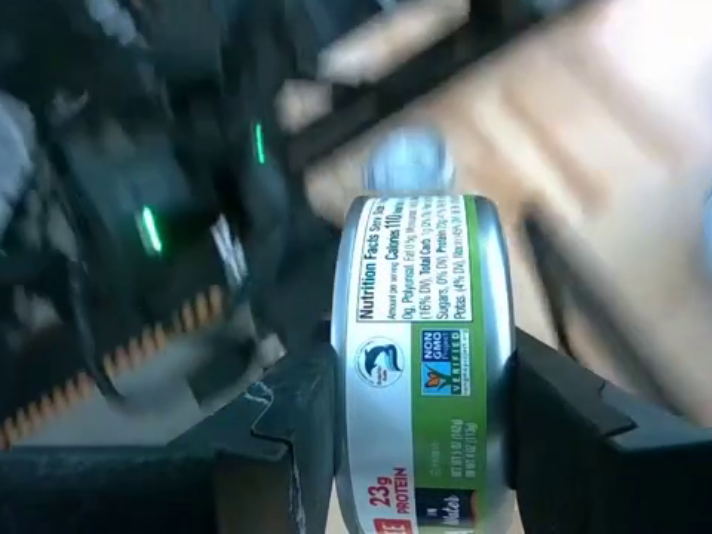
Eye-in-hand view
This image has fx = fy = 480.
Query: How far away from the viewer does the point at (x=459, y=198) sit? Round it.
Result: 11 cm
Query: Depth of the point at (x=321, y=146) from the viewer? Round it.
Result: 56 cm
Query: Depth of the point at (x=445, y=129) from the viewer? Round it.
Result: 51 cm
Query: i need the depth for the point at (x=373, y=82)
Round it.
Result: 57 cm
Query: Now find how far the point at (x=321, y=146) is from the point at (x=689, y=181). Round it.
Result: 37 cm
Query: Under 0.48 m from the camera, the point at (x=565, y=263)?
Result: yes
